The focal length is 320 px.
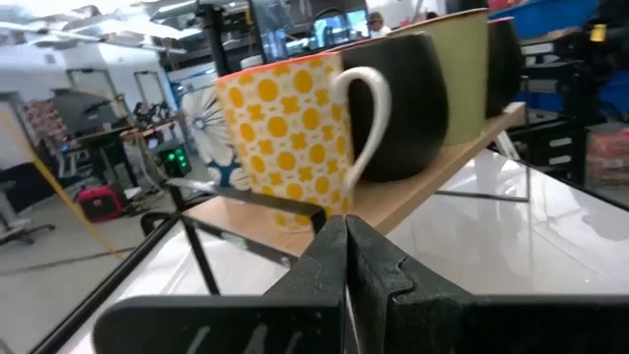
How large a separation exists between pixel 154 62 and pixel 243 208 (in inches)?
198.72

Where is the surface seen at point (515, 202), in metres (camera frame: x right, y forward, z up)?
(0.303, 0.481, -0.034)

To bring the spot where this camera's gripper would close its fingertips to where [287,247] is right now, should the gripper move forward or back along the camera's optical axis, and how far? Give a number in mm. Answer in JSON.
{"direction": "forward", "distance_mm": 92}

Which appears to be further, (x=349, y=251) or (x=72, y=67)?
(x=72, y=67)

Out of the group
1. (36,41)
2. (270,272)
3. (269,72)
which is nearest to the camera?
(269,72)

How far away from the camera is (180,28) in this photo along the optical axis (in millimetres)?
4434

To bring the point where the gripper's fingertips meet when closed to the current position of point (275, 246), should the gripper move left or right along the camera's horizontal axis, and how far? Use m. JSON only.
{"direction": "left", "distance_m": 0.037}

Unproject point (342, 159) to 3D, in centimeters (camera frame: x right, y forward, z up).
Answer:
(1.7, 20.7, 1.3)

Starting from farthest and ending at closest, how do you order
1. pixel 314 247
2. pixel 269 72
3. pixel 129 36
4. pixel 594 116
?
1. pixel 129 36
2. pixel 594 116
3. pixel 269 72
4. pixel 314 247

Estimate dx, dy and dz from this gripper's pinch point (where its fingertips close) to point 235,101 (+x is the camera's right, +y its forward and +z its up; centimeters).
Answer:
(-5.8, 7.7, 6.5)

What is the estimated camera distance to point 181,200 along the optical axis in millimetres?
302

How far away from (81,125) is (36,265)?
60.32 inches

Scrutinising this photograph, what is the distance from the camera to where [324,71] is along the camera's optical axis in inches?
7.30

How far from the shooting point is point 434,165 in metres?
0.281

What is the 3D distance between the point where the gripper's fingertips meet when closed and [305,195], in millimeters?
94

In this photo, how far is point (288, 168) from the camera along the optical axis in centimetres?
19.4

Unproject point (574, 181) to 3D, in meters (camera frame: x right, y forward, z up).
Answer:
(0.628, 0.767, -0.004)

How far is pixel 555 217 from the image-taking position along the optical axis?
1.374ft

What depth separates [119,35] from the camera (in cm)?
414.6

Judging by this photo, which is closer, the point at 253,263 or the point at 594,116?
the point at 253,263

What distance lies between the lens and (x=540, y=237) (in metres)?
0.387

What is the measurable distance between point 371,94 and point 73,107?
4253 mm

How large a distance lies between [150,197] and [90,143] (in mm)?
855

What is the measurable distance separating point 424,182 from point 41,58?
504.0 cm

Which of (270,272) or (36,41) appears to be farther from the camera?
(36,41)

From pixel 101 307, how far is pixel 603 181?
2.633 metres

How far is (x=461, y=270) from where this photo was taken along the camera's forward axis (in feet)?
1.196
